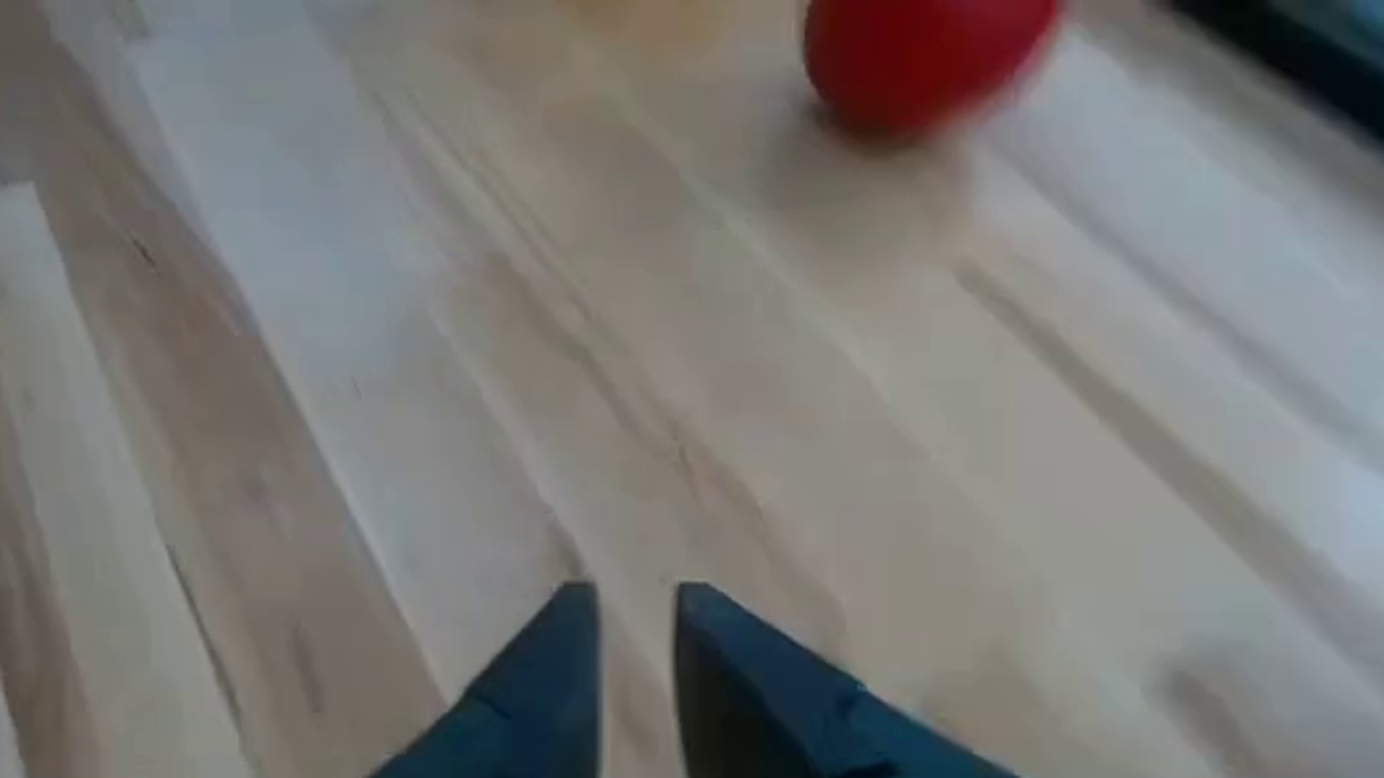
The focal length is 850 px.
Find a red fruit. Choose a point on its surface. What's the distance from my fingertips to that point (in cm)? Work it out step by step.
Where the fingertips would meet: at (652, 619), depth ~ 10.9 cm
Red fruit: at (910, 61), depth ~ 23.1 cm
Ahead = object depth - fingertip depth = 23.1 - 10.9 = 12.2 cm
Right of the fingertips ~ 8.3 cm
Down from the fingertips ~ -13.1 cm
Total distance = sqrt(ahead**2 + right**2 + down**2) = sqrt(12.2**2 + 8.3**2 + (-13.1)**2) = 19.7 cm
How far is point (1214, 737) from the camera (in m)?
0.18
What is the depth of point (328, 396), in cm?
22.9
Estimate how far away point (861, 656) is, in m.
0.19
